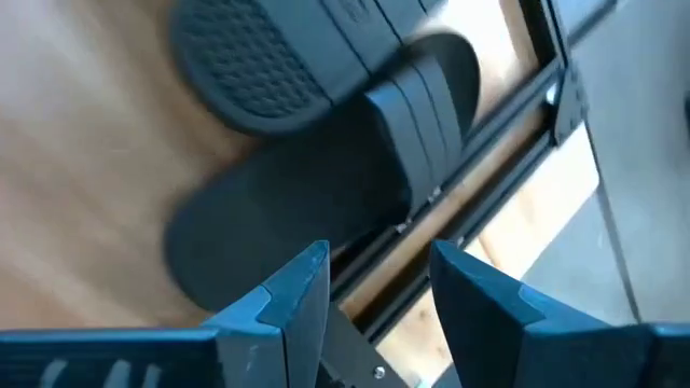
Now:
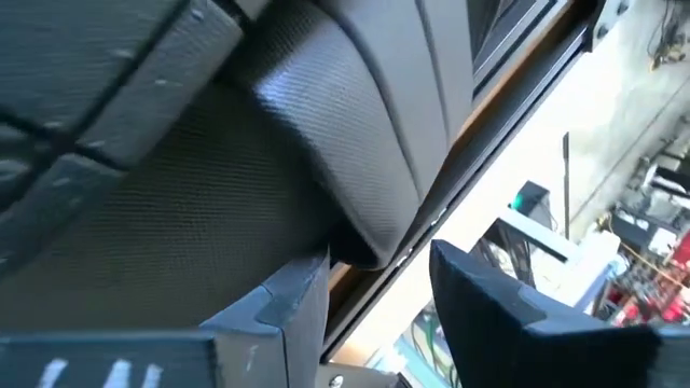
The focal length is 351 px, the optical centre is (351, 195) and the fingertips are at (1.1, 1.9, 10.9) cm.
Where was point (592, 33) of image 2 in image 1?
[554, 134]
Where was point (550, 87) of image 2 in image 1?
[527, 172]
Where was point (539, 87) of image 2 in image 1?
[517, 171]
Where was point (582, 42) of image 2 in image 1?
[548, 140]
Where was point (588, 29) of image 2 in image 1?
[550, 132]
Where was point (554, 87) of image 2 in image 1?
[532, 173]
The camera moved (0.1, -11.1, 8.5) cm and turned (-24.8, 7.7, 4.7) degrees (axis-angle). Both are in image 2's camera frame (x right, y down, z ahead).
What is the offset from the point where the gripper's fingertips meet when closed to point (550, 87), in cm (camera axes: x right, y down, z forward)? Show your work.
Same point in image 1: (527, 172)
Lens distortion: small
Without the rotation = (527, 172) rotated by (24.8, -7.7, -4.7) degrees = (481, -4)
Disparity in y = -4 - 87 = -91 px
Pixels from centre = -4 - 195 = -199 px
Depth = (focal length * move down - pixels from centre * move ahead) / disparity = (351 * (-11.1) - (-199) * 8.5) / (-91) = (-3896.1 - (-1691.5)) / (-91) = -2204.6 / (-91) = 24.2 cm
Right of the camera = (x - centre x) * depth / focal length = (550 - 351) * 24.2 / 351 = 13.7 cm
Down from the camera = (y - centre y) * depth / focal length = (87 - 195) * 24.2 / 351 = -7.4 cm
From the fingertips = (right, down, depth) - fingertips = (13.7, -7.4, 24.2) - (1.1, 1.9, 10.9) = (12.6, -9.3, 13.3) cm
Between the fingers? no
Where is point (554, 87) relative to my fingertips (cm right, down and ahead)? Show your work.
Same point in image 1: (532, 173)
Lens distortion: small
Without the rotation = (532, 173) rotated by (24.8, -7.7, -4.7) degrees = (486, -3)
Disparity in y = -3 - 87 = -90 px
Pixels from centre = -3 - 195 = -198 px
Depth = (focal length * move down - pixels from centre * move ahead) / disparity = (351 * (-11.1) - (-198) * 8.5) / (-90) = (-3896.1 - (-1683)) / (-90) = -2213.1 / (-90) = 24.6 cm
Right of the camera ~ 14.4 cm
Down from the camera ~ -7.6 cm
From the fingertips = (right, down, depth) - fingertips = (14.4, -7.6, 24.6) - (1.1, 1.9, 10.9) = (13.3, -9.5, 13.7) cm
Between the fingers? no
